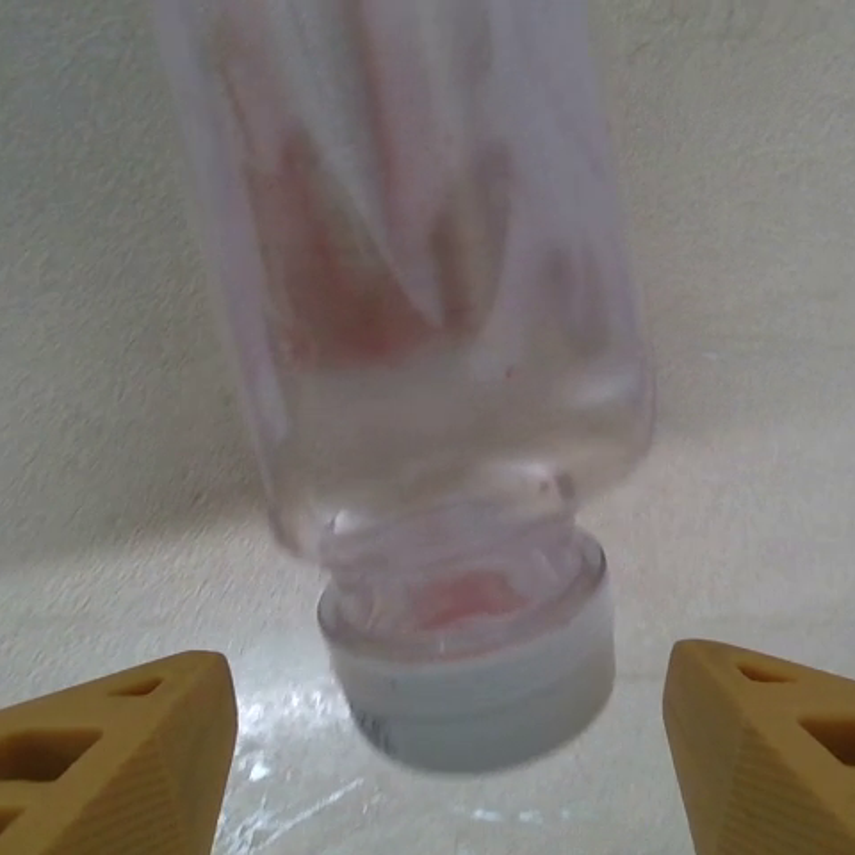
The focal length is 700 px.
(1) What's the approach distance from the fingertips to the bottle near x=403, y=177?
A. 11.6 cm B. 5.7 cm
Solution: B
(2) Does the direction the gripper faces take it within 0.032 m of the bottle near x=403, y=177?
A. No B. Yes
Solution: A
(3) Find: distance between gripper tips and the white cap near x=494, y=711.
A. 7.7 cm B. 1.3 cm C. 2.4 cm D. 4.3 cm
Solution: B
